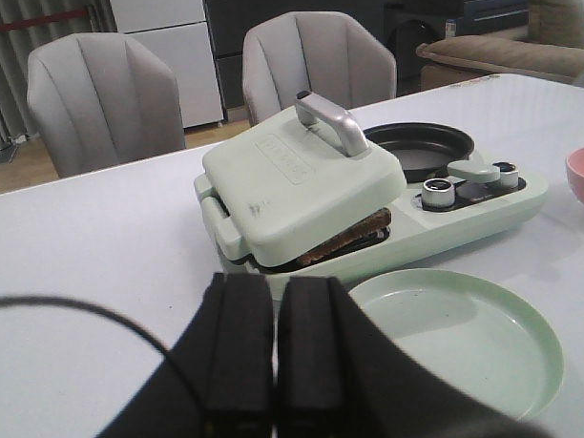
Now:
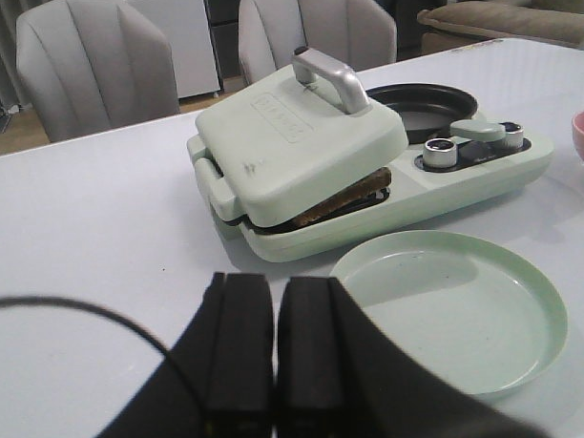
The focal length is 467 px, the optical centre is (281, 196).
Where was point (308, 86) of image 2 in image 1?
[310, 128]
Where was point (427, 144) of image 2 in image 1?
[426, 184]
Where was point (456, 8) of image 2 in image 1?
[454, 42]
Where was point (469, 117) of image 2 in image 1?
[467, 157]
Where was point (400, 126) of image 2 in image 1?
[398, 169]
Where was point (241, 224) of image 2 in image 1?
[247, 263]
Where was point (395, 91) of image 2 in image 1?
[395, 129]
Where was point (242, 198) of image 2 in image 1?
[248, 238]
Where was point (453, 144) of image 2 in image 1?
[451, 184]
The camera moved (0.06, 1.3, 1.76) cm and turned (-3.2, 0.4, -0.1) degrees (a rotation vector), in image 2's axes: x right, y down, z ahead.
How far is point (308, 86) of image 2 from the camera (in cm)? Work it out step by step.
Same point in image 1: (310, 128)
Lens distortion: small
Without the rotation = (310, 128) rotated by (3.2, -0.4, 0.1) degrees = (307, 101)
Disparity in y = 101 - 86 = 15 px
Pixels from centre = 101 - 196 = -95 px
Depth = (focal length * move down - pixels from centre * move ahead) / disparity = (467 * 1.3 - (-95) * 1.76) / 15 = (607.1 - (-167.2)) / 15 = 774.3 / 15 = 51.6 cm
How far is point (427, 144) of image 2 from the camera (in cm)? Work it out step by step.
Same point in image 1: (426, 184)
Lens distortion: small
Without the rotation = (426, 184) rotated by (3.2, -0.4, 0.1) degrees = (423, 158)
Disparity in y = 158 - 144 = 14 px
Pixels from centre = 158 - 196 = -38 px
Depth = (focal length * move down - pixels from centre * move ahead) / disparity = (467 * 1.3 - (-38) * 1.76) / 14 = (607.1 - (-66.88)) / 14 = 673.98 / 14 = 48.1 cm
